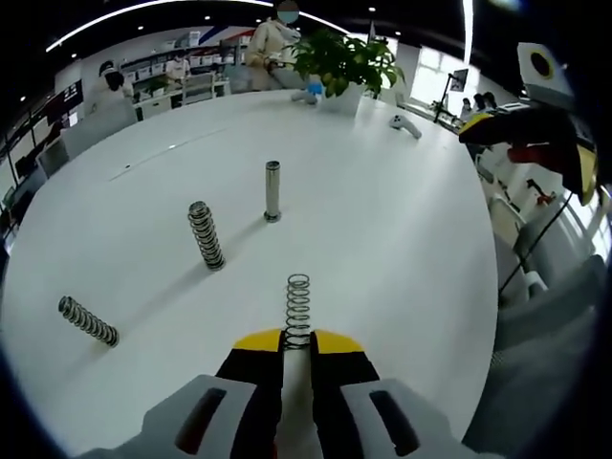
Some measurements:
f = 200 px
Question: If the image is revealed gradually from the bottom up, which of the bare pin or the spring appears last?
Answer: the bare pin

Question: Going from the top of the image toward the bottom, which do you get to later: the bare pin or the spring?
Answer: the spring

